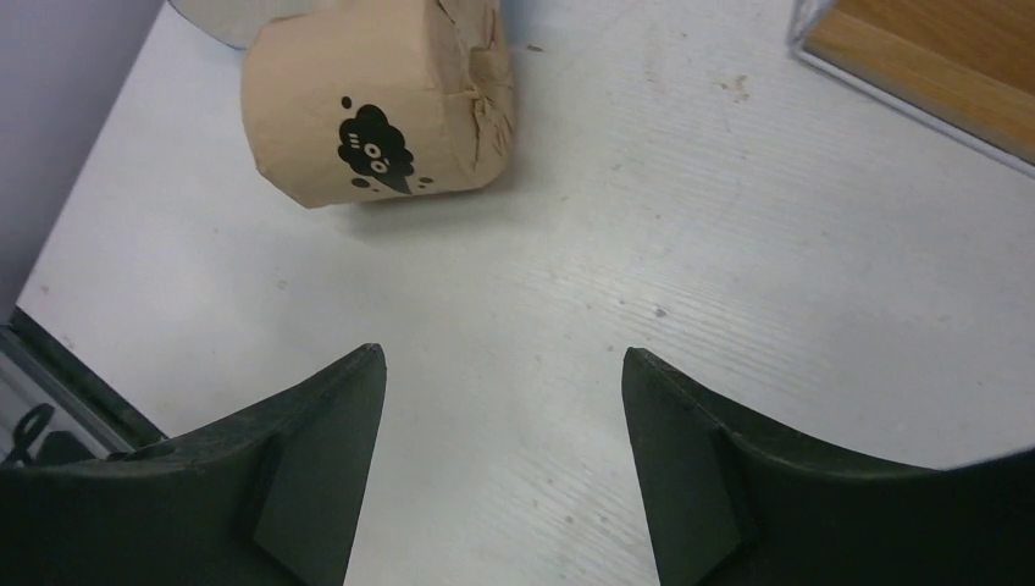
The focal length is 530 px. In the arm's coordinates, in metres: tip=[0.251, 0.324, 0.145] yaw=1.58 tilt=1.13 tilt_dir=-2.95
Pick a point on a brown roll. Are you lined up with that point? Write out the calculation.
Brown roll: pixel (378, 79)
Spot straight below the gripper: (604, 383)
Error right in the picture ≈ -0.076 m
Error up in the picture ≈ 0.132 m
Picture right, in the arm's axes = (cos(yaw), sin(yaw)) = (cos(1.58), sin(1.58)) = (-0.009, 1.000)
Picture up, in the arm's axes = (-sin(yaw), cos(yaw)) = (-1.000, -0.009)
Move = error right · picture right + error up · picture up = -0.076 · (-0.009, 1.000) + 0.132 · (-1.000, -0.009) = (-0.131, -0.077) m
New position = tip + move = (0.251, 0.324) + (-0.131, -0.077) = (0.120, 0.247) m
Distance to move = √((-0.131)² + (-0.077)²) = 0.152 m
Lined up (within 0.02 m)? 0.152 ≥ 0.02, so no
